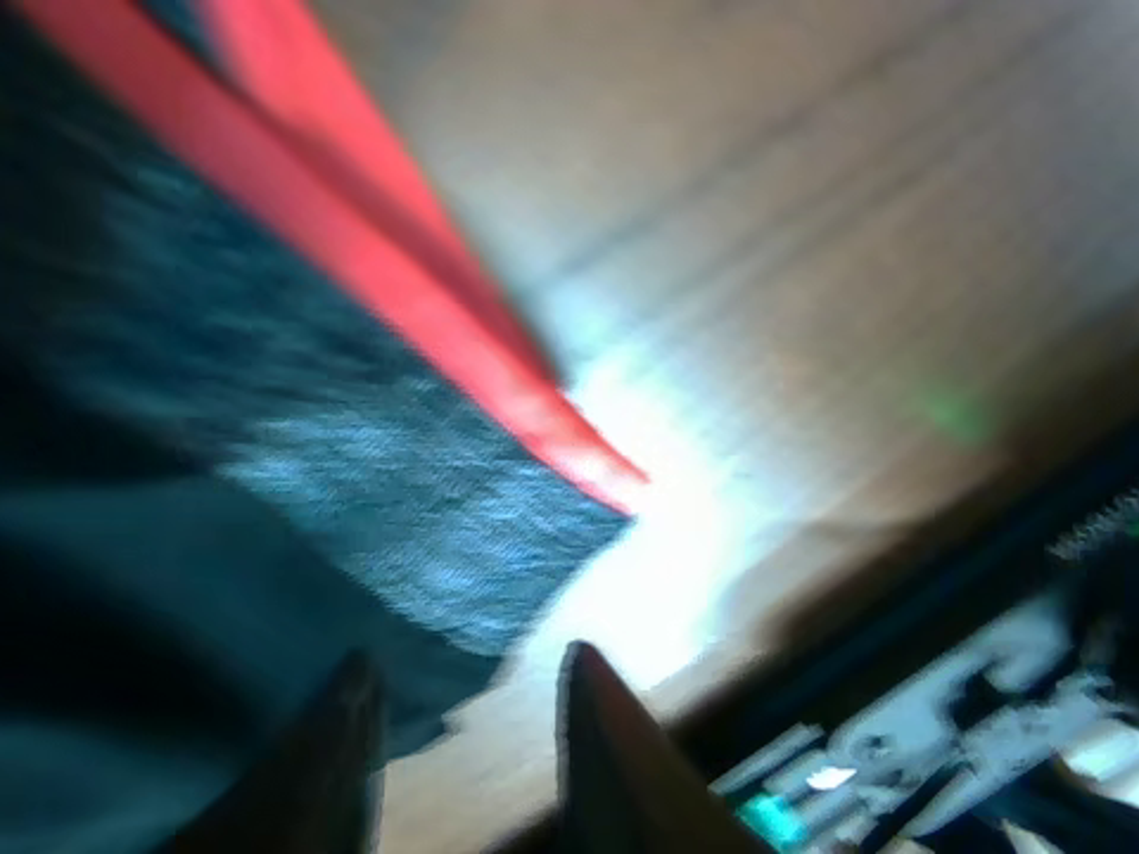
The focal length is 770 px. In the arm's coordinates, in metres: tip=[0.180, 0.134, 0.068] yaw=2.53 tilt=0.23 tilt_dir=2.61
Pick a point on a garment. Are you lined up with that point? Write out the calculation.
Garment: pixel (112, 485)
Where the gripper would land: (390, 436)
Gap right in the picture ~ -0.058 m
Gap up in the picture ~ -0.005 m
Picture right, in the arm's axes = (cos(yaw), sin(yaw)) = (cos(2.53), sin(2.53)) = (-0.819, 0.574)
Picture up, in the arm's axes = (-sin(yaw), cos(yaw)) = (-0.574, -0.819)
Move = gap right * picture right + gap up * picture up = -0.058 * (-0.819, 0.574) + (-0.005) * (-0.574, -0.819) = (0.050, -0.029) m
Target = tip + move = (0.180, 0.134) + (0.050, -0.029) = (0.230, 0.105) m
Length of the move = sqrt(0.050**2 + (-0.029)**2) = 0.058 m
Lined up (within 0.02 m)? 0.058 >= 0.02, so no
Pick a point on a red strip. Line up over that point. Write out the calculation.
Red strip: pixel (219, 134)
Where the gripper would land: (390, 436)
Gap right in the picture ~ -0.028 m
Gap up in the picture ~ 0.062 m
Picture right, in the arm's axes = (cos(yaw), sin(yaw)) = (cos(2.53), sin(2.53)) = (-0.819, 0.574)
Picture up, in the arm's axes = (-sin(yaw), cos(yaw)) = (-0.574, -0.819)
Move = gap right * picture right + gap up * picture up = -0.028 * (-0.819, 0.574) + 0.062 * (-0.574, -0.819) = (-0.013, -0.067) m
Target = tip + move = (0.180, 0.134) + (-0.013, -0.067) = (0.167, 0.067) m
Length of the move = sqrt((-0.013)**2 + (-0.067)**2) = 0.068 m
Lined up before moving (within 0.02 m)? 0.068 >= 0.02, so no
